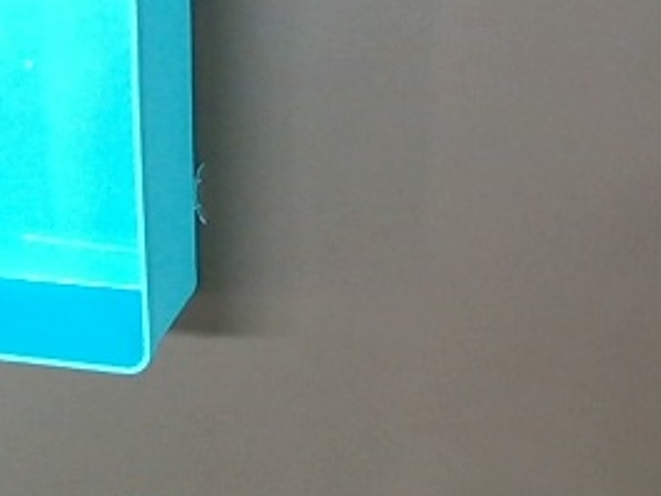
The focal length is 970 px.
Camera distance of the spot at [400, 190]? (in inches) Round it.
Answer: 25 in, roughly.
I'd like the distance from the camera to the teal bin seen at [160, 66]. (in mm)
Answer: Around 593 mm.
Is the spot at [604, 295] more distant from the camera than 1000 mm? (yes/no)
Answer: No.
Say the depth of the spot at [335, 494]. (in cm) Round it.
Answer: Close to 73 cm.
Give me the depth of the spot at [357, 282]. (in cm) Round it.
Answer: The depth is 67 cm.
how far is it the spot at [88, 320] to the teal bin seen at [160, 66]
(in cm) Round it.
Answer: It comes to 18 cm.
